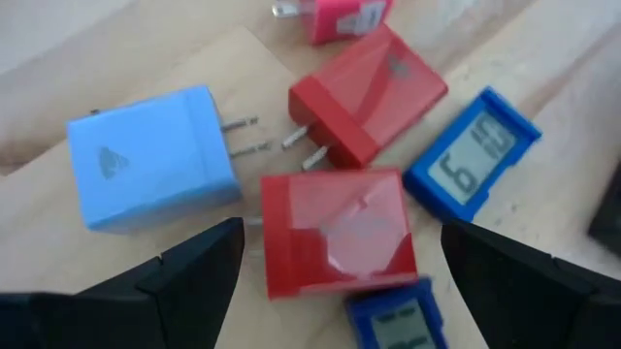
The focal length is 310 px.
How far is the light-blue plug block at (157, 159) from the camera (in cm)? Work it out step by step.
True size ~ 5.4 cm
Edges: (75, 183), (224, 140)
Size in pixels = sqrt((224 - 75)**2 + (183 - 140)**2) = 155 px
Distance = focal length * true size / size in pixels = 310 * 5.4 / 155 = 10.8 cm
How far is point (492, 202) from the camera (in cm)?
15.3
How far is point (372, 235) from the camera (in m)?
0.11
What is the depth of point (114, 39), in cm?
16.0
